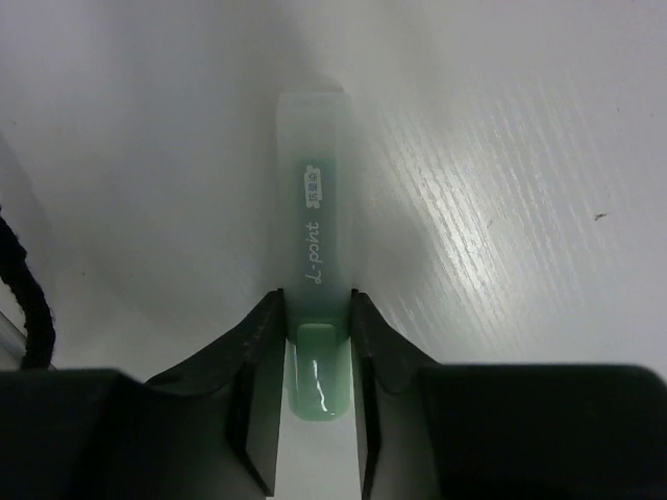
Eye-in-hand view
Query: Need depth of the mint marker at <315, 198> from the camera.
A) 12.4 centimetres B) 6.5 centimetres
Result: A
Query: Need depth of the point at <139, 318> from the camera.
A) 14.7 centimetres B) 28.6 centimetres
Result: A
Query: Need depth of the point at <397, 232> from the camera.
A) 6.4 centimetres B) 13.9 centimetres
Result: B
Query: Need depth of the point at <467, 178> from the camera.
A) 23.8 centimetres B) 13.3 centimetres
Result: B
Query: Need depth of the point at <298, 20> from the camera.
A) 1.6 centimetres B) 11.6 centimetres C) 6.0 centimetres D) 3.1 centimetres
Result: B
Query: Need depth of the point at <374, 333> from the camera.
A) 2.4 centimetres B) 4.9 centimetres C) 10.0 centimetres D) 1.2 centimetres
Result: C
